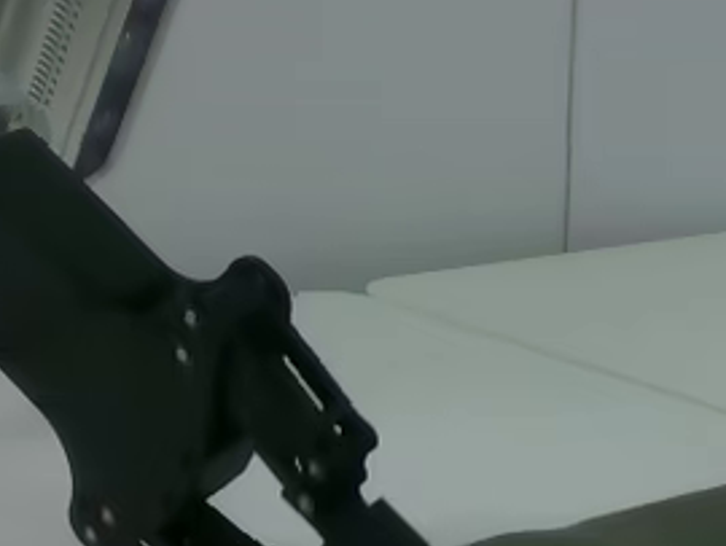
Q: i need the depth for the point at x=63, y=318
Give it in millimeters.
A: 387
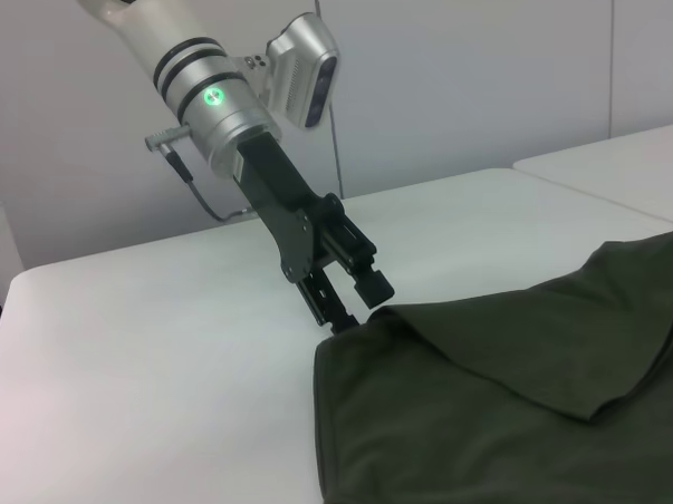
Q: i need the depth for the shirt at x=518, y=408
Give it in millimeters.
A: 376
